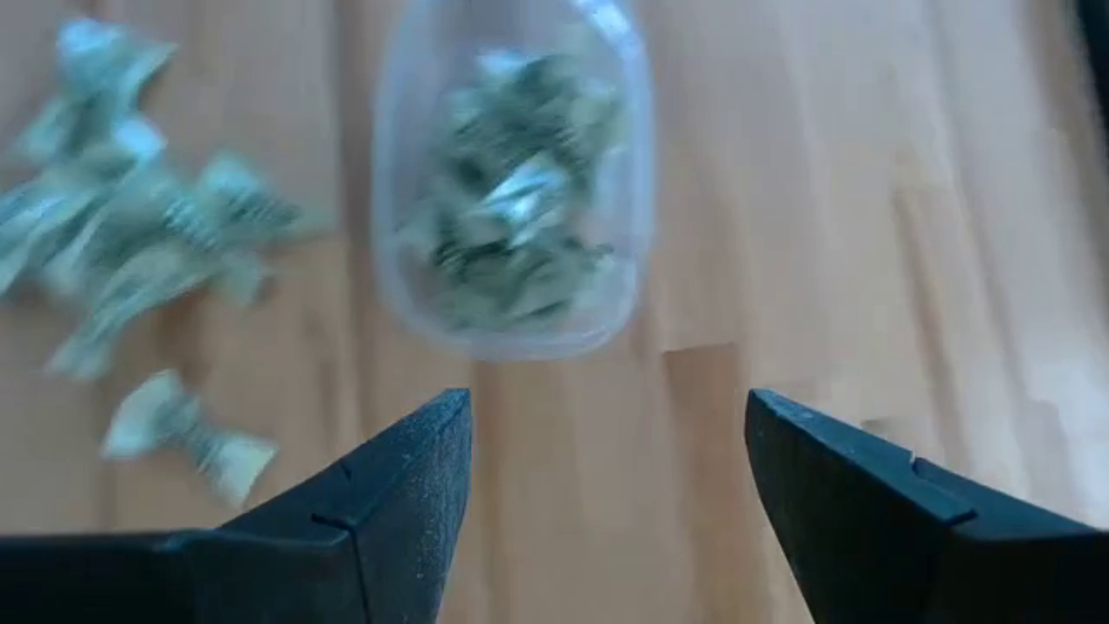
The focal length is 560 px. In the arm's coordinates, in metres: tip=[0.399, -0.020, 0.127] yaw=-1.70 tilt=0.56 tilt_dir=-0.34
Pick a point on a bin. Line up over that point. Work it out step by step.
Bin: at (512, 193)
Spot straight below the gripper: (546, 415)
Error right in the picture ≈ -0.018 m
Error up in the picture ≈ 0.081 m
Picture right, in the arm's axes = (cos(yaw), sin(yaw)) = (cos(-1.70), sin(-1.70)) = (-0.129, -0.992)
Picture up, in the arm's axes = (-sin(yaw), cos(yaw)) = (0.992, -0.129)
Move = error right · picture right + error up · picture up = -0.018 · (-0.129, -0.992) + 0.081 · (0.992, -0.129) = (0.083, 0.007) m
Goal = tip + move = (0.399, -0.020) + (0.083, 0.007) = (0.482, -0.013) m
Length of the move = √(0.083² + 0.007²) = 0.083 m
Lined up before moving (within 0.02 m)? 0.083 ≥ 0.02, so no
